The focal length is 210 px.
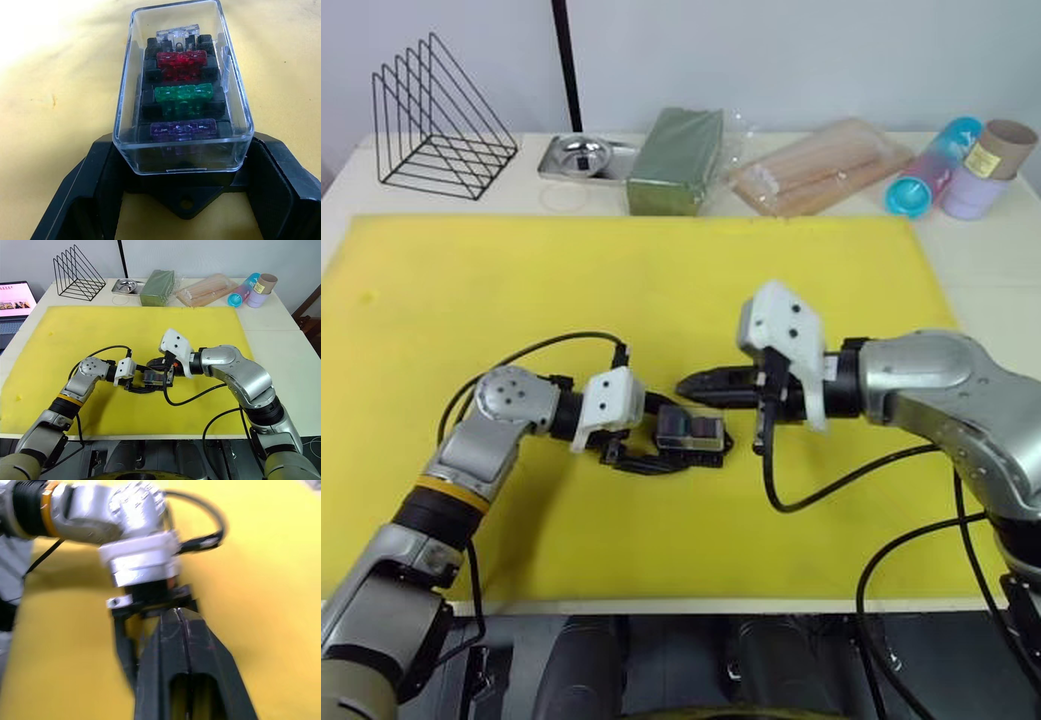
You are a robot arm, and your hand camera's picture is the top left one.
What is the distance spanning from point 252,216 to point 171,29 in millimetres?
97

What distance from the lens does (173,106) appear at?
3.14 inches

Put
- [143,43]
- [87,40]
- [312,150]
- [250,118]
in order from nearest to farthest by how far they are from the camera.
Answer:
[250,118] → [312,150] → [143,43] → [87,40]

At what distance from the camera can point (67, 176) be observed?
63 mm

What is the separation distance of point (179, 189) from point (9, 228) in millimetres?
70

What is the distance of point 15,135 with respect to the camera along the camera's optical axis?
0.11m

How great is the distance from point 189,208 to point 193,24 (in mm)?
94

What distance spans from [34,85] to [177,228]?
128mm

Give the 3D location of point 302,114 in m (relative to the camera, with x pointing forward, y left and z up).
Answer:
(0.102, -0.070, 0.003)

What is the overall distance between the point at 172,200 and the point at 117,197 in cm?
2.0

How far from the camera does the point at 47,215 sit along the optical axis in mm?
56

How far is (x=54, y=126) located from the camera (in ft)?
0.37

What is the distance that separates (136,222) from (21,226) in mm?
46

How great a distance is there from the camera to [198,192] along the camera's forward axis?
0.249ft

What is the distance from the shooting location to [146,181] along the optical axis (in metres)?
0.07

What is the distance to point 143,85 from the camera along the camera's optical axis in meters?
0.10

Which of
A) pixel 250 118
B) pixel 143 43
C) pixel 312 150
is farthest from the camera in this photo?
pixel 143 43

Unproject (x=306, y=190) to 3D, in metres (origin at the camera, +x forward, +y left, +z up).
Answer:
(0.056, -0.039, -0.019)

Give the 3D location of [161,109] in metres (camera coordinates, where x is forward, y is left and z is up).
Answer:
(0.081, 0.000, 0.004)

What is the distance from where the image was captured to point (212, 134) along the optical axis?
2.60 inches

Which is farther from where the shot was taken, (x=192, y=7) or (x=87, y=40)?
(x=87, y=40)

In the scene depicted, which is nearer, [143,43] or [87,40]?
[143,43]
